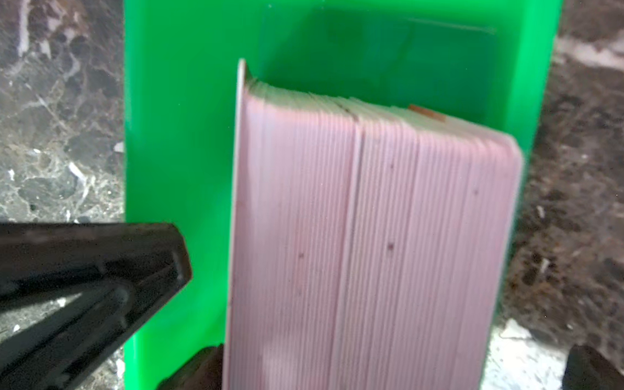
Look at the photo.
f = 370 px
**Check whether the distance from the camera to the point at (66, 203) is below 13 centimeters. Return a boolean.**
False

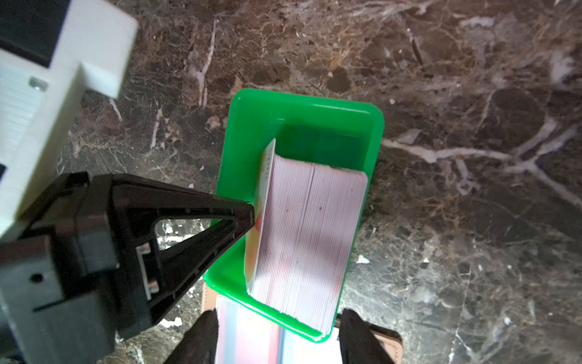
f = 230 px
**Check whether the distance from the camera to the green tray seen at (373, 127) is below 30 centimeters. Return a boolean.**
True

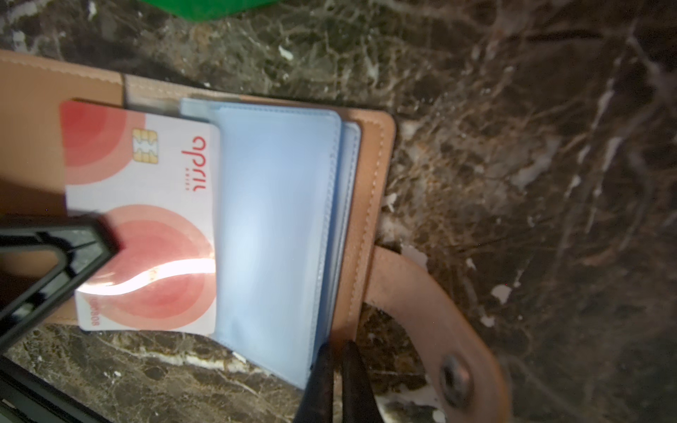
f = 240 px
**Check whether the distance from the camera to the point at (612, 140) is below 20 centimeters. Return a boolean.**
True

